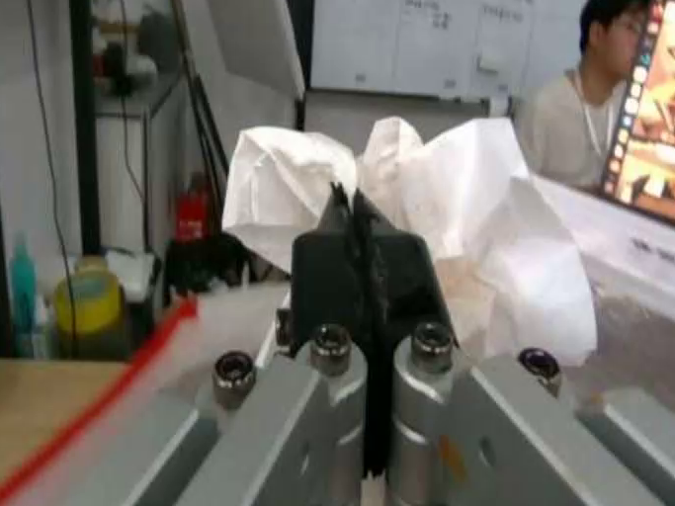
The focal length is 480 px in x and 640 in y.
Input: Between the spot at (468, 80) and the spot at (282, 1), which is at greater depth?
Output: the spot at (468, 80)
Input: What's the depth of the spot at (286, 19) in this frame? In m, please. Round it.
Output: 1.5 m
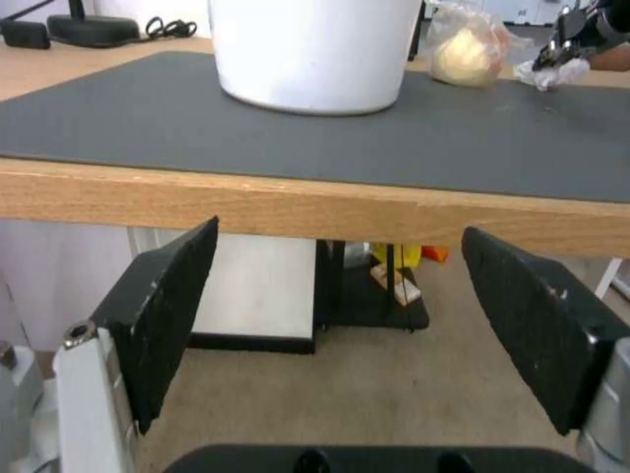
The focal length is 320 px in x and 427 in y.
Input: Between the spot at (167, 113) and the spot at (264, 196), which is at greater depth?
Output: the spot at (167, 113)
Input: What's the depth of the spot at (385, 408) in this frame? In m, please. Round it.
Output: 1.0 m
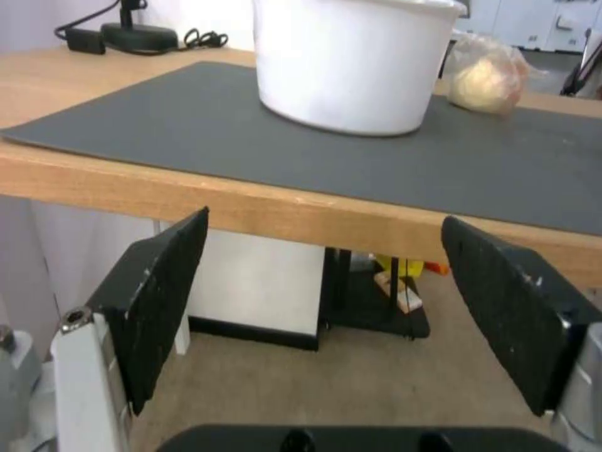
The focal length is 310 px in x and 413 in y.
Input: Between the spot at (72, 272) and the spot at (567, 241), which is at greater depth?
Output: the spot at (72, 272)
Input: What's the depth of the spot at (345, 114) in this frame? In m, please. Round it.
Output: 0.3 m
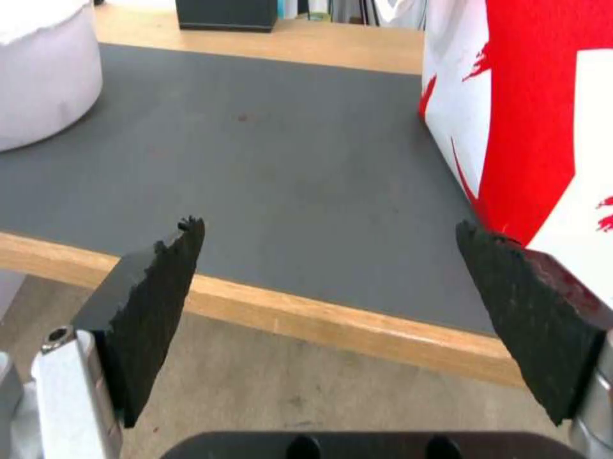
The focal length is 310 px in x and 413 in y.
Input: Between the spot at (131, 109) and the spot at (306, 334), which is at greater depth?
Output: the spot at (131, 109)
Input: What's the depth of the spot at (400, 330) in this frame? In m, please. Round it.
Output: 0.2 m
